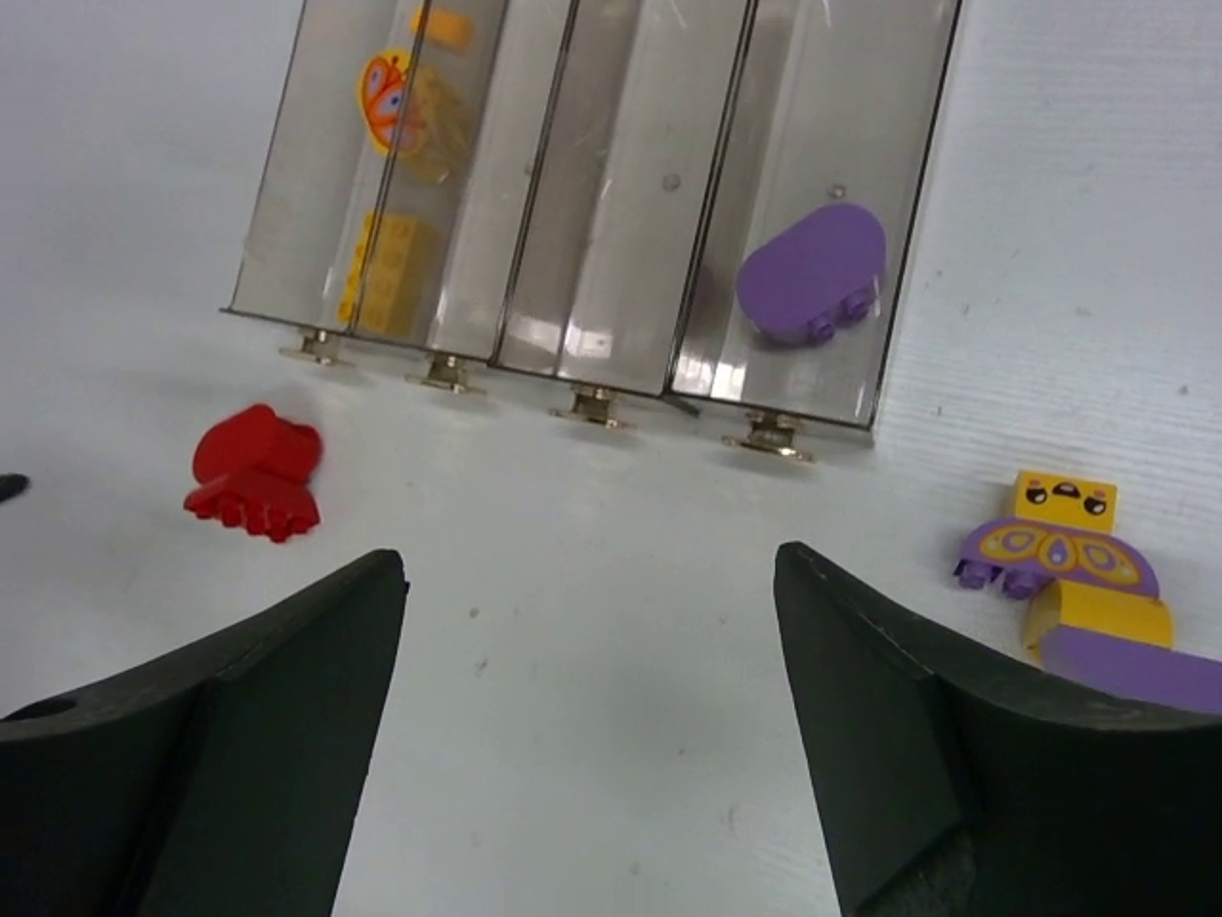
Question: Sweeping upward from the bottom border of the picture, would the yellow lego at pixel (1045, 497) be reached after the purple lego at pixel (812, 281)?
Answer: no

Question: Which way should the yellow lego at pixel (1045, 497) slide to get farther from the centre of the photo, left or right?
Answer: right

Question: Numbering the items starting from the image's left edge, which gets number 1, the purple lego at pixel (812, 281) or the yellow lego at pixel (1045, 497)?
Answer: the purple lego

